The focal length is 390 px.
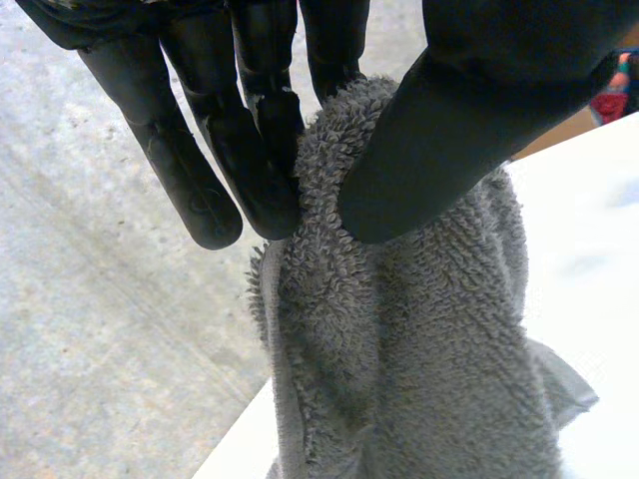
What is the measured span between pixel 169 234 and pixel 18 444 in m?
0.41

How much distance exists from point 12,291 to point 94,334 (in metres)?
0.14

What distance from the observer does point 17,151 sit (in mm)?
669

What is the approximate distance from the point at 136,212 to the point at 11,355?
304mm

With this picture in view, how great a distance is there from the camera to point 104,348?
2.221ft

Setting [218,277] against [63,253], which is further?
[218,277]

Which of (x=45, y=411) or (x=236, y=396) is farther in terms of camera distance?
(x=236, y=396)

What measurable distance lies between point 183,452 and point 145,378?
15.2 centimetres

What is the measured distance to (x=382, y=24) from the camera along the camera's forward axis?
3.757ft

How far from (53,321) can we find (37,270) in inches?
3.52

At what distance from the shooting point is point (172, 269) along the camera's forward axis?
0.76 meters

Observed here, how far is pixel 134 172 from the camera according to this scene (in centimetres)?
76.0

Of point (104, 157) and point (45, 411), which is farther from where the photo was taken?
point (104, 157)

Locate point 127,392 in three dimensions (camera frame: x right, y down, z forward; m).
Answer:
(-0.338, 0.263, 0.681)

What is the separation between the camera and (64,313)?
658 millimetres

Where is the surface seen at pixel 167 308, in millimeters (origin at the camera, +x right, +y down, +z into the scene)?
(-291, 125, 741)

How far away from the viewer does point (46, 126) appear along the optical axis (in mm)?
699

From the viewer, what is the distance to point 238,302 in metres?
0.81

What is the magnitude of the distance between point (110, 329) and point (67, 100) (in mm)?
434

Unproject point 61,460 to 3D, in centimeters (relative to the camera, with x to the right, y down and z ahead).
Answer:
(-41.2, 34.7, 61.8)

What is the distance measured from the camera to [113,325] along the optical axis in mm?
691
